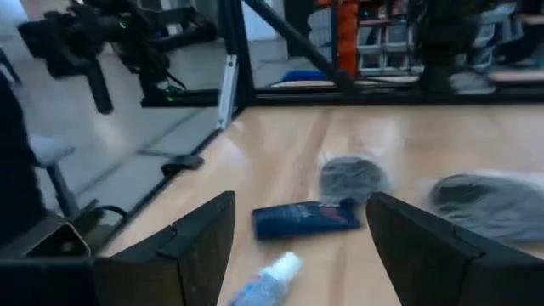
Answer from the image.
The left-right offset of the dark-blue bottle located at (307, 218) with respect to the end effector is 21 millimetres to the right.
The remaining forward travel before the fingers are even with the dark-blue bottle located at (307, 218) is 125 millimetres.
